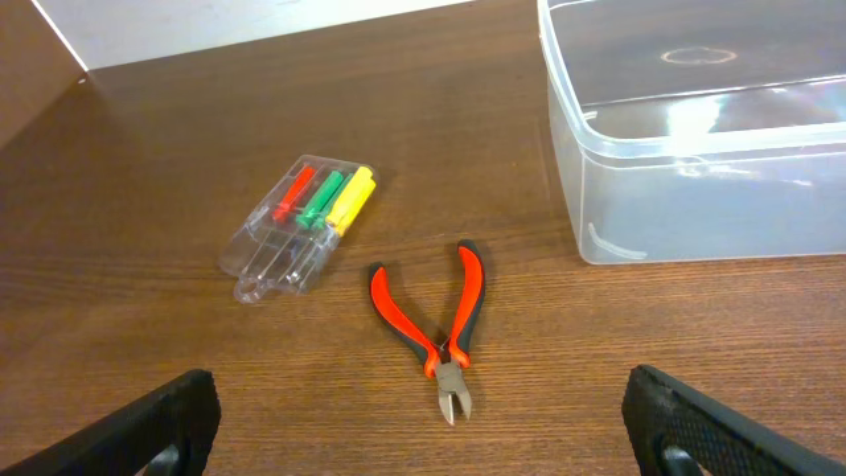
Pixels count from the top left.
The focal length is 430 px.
gripper-frame up/down to the container at pixel (697,85) ... Up: 0.04 m.
gap fingertips the handle at pixel (398,321) ... 0.15 m.
sideways offset of the container at pixel (697,85) from fingertips ... Right: 0.21 m.
forward distance from the fingertips along the approach axis to the container at pixel (697,85) ... 0.27 m.
forward reach from fingertips to the pliers ... 0.10 m.
